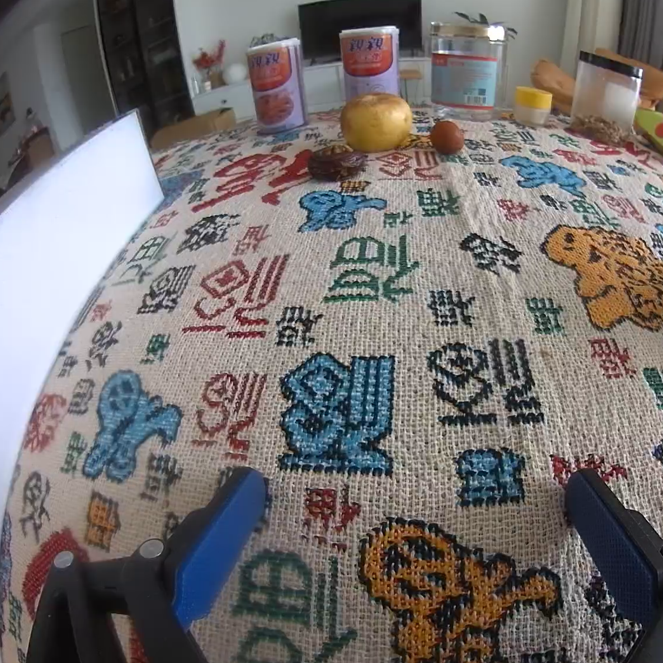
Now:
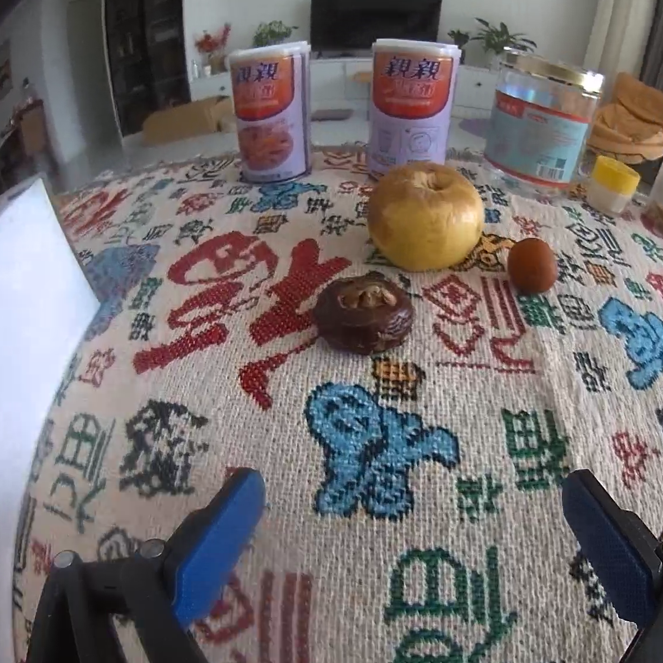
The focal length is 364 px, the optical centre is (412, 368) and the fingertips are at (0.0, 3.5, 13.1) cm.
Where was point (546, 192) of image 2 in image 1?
[479, 116]
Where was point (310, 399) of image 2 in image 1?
[302, 198]
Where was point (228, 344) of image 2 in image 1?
[255, 190]
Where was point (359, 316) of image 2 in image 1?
[330, 156]
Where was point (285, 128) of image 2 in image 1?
[287, 94]
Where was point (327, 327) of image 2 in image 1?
[314, 168]
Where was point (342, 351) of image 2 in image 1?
[322, 181]
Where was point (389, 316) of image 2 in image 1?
[349, 155]
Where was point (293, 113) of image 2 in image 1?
[292, 84]
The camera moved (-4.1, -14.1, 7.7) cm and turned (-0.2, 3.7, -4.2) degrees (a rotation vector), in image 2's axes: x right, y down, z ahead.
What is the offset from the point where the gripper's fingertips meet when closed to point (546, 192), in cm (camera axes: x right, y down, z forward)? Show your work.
Same point in image 1: (479, 116)
Lens distortion: significant, but it mostly cancels in the depth
Corrected for the turn = (479, 116) rotated by (0.2, -3.7, 4.2) degrees = (473, 122)
Parallax in x = 473 − 546 = -73 px
Pixels from centre = 473 − 412 = 61 px
Depth = (focal length × move right − pixels from centre × move ahead) / parallax = (364 × (-4.1) − 61 × 7.7) / (-73) = (-1492.4 − 469.7) / (-73) = -1962.1 / (-73) = 26.9 cm
Right of the camera ≈ 11.4 cm
Down from the camera ≈ -15.0 cm
From the fingertips = (right, down, depth) − fingertips = (11.4, -15.0, 26.9) − (0.0, 3.5, 13.1) = (11.4, -18.5, 13.8) cm
If I closed now, would that point be between the fingertips? no
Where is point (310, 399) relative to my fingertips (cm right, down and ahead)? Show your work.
Same point in image 1: (302, 198)
Lens distortion: too large to triangulate
Depth by eye ≈ 14.7 cm
Right of the camera = (x − centre x) × depth / focal length = (310 − 412) × 14.7 / 364 = -4.1 cm
Down from the camera = (y − centre y) × depth / focal length = (399 − 368) × 14.7 / 364 = 1.3 cm
From the fingertips = (right, down, depth) − fingertips = (-4.1, 1.3, 14.7) − (0.0, 3.5, 13.1) = (-4.1, -2.2, 1.6) cm
If I closed now, would that point be between the fingertips? no
